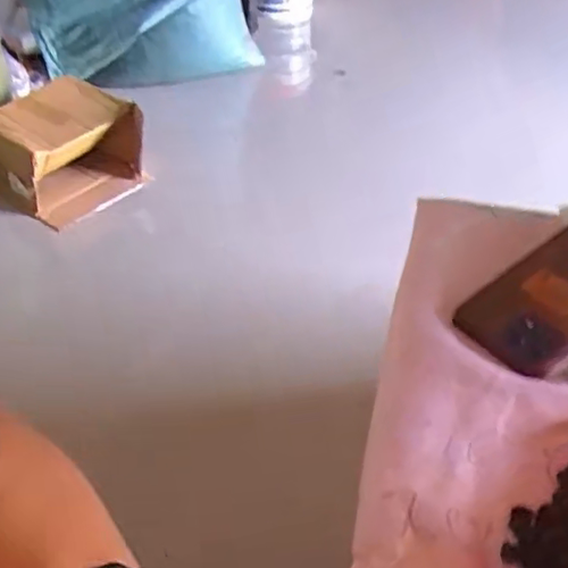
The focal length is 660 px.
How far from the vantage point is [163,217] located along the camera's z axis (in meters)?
1.648

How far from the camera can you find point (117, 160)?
4.051ft

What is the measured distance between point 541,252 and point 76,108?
95.8 cm

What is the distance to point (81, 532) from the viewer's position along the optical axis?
25.5 cm

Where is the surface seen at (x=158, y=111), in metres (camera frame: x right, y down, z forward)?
(-0.260, -0.355, 1.436)

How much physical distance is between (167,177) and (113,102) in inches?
14.04

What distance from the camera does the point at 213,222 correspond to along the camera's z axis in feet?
5.765

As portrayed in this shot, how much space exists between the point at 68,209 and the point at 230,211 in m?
0.585

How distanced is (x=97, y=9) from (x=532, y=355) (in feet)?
3.428

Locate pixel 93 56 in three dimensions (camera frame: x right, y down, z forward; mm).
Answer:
(-346, -411, 1272)

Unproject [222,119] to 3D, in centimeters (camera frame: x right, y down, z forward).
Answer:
(-13.5, -35.7, 150.9)

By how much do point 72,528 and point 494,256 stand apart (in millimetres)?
345

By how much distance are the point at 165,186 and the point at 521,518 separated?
1353mm

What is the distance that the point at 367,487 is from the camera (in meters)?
0.352

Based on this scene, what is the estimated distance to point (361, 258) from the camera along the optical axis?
6.131 ft

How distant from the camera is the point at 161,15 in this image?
1162 millimetres

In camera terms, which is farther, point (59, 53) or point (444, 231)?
point (59, 53)

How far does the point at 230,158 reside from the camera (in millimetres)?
1621

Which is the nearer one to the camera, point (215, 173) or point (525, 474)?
point (525, 474)

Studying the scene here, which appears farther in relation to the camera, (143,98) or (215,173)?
(215,173)

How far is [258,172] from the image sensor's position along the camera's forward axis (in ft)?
5.490

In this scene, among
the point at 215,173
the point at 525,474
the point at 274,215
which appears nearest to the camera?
the point at 525,474

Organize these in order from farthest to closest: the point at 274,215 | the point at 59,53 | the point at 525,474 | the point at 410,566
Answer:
the point at 274,215
the point at 59,53
the point at 525,474
the point at 410,566
